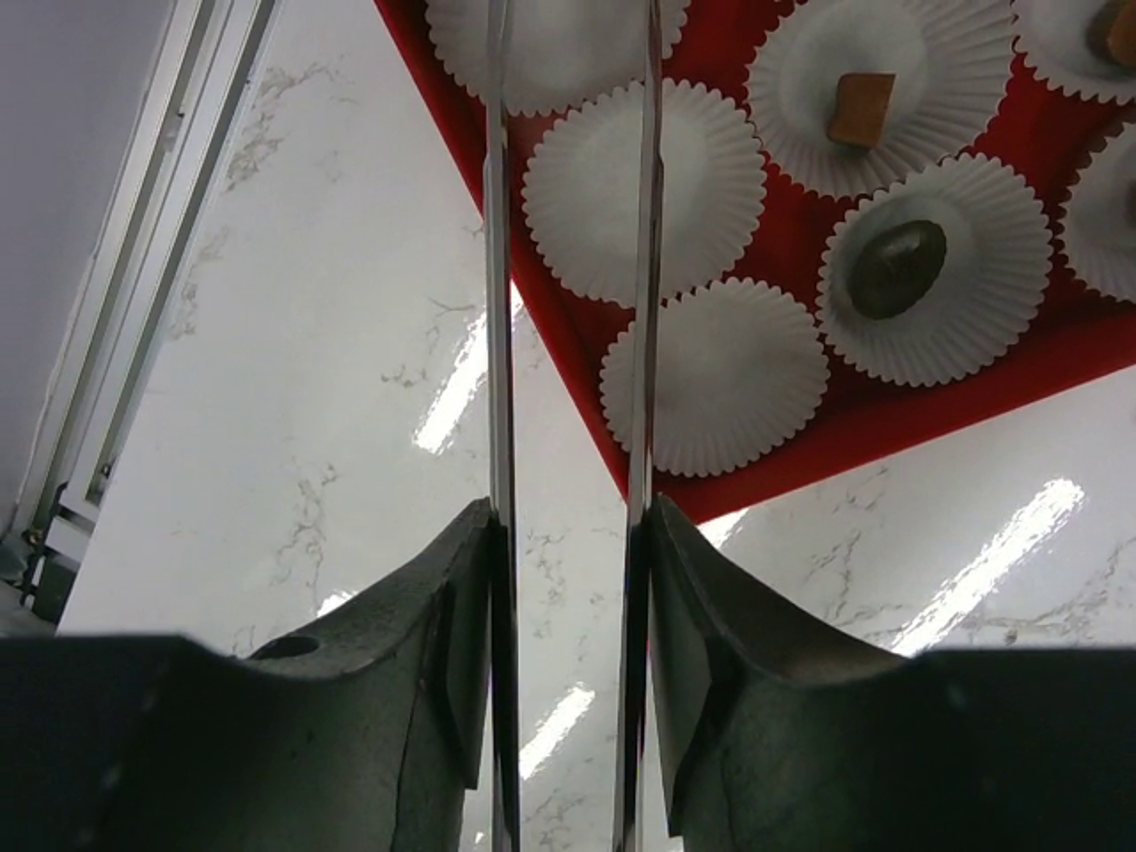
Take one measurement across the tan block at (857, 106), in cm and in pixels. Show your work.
Physical size ≈ 1.4 cm
Opposite edges: (837, 101), (884, 113)
Apparent size = √((884 - 837)² + (113 - 101)²) = 49 px
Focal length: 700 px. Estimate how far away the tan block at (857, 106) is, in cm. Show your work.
Distance = focal length · physical size / apparent size = 700 · 1.4 / 49 = 20.0 cm
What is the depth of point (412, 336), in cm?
28.5
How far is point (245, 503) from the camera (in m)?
0.323
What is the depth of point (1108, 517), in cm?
28.1
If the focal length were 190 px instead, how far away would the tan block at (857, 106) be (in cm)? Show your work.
Distance = focal length · physical size / apparent size = 190 · 1.4 / 49 = 5.4 cm
